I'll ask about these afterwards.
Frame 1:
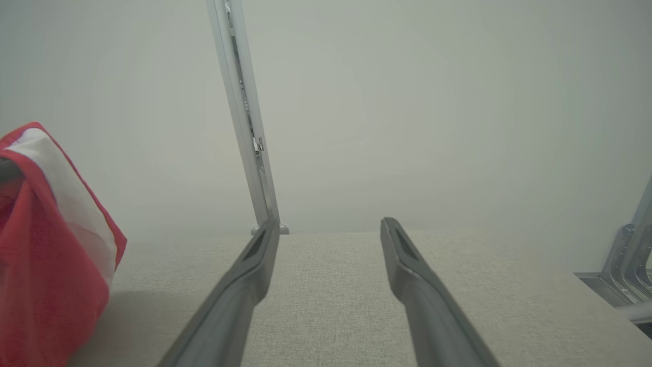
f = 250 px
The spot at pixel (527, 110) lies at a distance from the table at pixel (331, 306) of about 63.0 centimetres.
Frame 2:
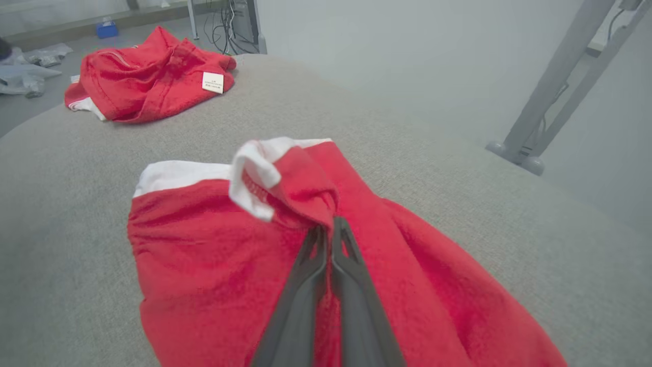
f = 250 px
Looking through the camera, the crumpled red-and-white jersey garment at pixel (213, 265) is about 14.9 centimetres away.
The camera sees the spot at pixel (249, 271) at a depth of 14.6 centimetres.
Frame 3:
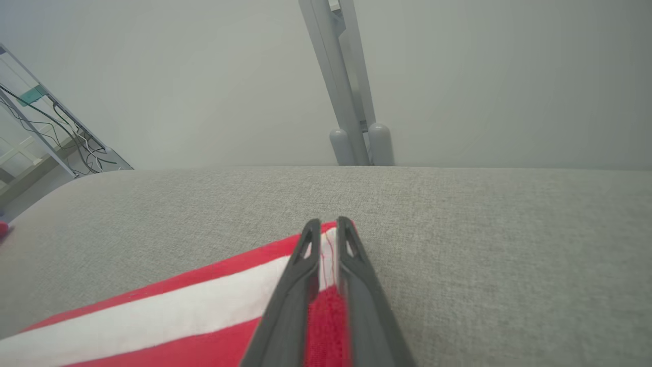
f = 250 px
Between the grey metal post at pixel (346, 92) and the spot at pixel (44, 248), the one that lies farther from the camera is the grey metal post at pixel (346, 92).
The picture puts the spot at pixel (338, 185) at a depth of 18.4 centimetres.
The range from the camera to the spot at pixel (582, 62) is 27.1 centimetres.
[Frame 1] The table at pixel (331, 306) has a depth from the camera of 28.1 centimetres.
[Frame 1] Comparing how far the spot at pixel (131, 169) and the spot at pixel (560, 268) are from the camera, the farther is the spot at pixel (131, 169).
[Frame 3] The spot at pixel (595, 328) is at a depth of 8.0 centimetres.
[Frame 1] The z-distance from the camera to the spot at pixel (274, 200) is 74.4 centimetres.
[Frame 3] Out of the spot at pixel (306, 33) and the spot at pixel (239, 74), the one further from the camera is the spot at pixel (239, 74).
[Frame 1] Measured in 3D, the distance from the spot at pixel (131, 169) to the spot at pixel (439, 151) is 86.8 centimetres.
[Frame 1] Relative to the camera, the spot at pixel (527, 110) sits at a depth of 56.3 centimetres.
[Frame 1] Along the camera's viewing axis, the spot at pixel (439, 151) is 62.6 centimetres out.
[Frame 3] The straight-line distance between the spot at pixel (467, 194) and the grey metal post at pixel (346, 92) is 33.9 centimetres.
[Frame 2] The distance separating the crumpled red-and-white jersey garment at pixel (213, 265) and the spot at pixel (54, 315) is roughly 12.4 centimetres.
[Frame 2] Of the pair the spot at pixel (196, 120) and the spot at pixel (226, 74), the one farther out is the spot at pixel (226, 74).
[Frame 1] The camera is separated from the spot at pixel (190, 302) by 30.2 centimetres.
